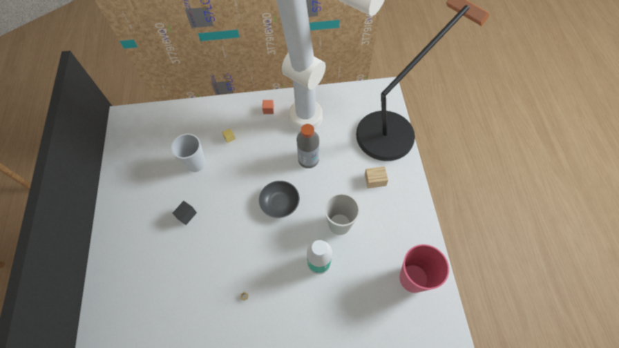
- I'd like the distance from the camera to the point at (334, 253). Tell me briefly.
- Somewhere near 88.6 centimetres.
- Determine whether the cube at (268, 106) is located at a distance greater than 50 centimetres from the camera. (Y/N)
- Y.
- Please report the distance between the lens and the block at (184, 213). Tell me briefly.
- Roughly 89.4 centimetres.
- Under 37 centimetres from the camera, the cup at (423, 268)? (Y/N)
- N.
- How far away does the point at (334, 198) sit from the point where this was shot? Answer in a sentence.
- The depth is 85.5 centimetres.
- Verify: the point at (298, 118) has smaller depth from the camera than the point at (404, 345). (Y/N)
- N.
